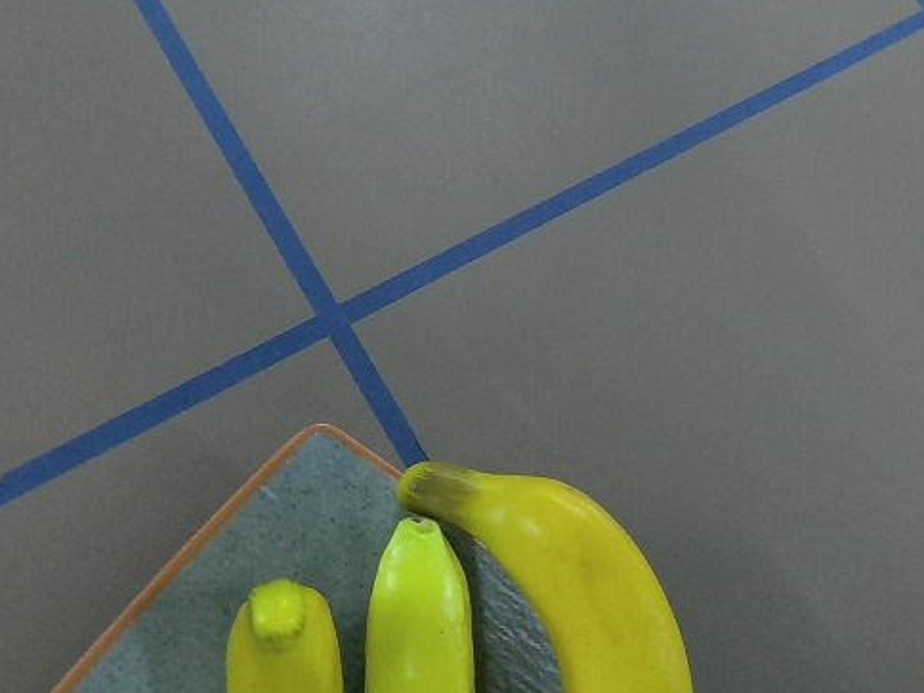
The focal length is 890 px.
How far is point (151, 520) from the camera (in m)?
0.329
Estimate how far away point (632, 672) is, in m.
0.247
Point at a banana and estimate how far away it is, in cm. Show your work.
Location: (420, 644)
Endpoints: (367, 622), (470, 622)
Size in pixels = 470 − 367 = 103 px
Physical size ≈ 3.2 cm
Depth = focal length × physical size / size in pixels = 890 × 3.2 / 103 = 27.7 cm
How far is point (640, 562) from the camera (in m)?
0.267
